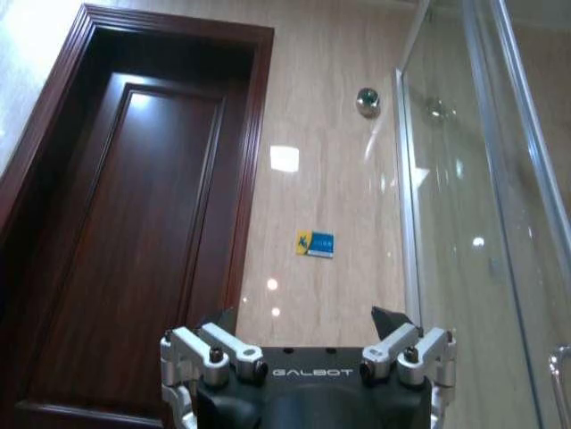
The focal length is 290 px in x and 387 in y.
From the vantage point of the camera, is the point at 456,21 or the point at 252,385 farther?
the point at 456,21

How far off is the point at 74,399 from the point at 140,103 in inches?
33.25

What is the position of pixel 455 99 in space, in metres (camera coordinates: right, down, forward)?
(0.476, -0.250, 0.826)

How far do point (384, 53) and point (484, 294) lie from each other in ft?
2.908

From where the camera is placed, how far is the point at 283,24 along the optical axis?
4.092 ft

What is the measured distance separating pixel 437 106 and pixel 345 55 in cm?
43.1

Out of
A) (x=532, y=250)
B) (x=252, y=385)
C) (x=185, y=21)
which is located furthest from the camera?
(x=185, y=21)

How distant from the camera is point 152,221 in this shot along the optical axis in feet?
3.375

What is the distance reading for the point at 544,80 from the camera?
111.1 cm

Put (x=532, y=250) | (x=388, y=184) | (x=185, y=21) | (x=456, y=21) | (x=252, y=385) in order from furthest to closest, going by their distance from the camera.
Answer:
(x=185, y=21) → (x=388, y=184) → (x=456, y=21) → (x=532, y=250) → (x=252, y=385)

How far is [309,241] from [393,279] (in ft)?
0.883

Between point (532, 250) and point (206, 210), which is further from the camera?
point (206, 210)

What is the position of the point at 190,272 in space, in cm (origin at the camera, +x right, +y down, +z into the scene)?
(-33.3, 14.0, 97.1)

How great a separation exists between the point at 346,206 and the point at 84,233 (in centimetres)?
91.4

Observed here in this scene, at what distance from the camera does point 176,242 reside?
39.55 inches

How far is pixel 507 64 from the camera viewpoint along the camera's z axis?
0.595 meters

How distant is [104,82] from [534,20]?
1.832 meters

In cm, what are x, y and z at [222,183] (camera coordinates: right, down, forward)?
(-25.1, -9.2, 108.6)

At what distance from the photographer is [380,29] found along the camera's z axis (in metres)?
1.264

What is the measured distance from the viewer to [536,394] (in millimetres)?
440

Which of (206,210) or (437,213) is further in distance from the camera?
(206,210)

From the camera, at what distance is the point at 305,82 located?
114.3 centimetres

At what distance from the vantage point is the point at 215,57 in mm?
1234
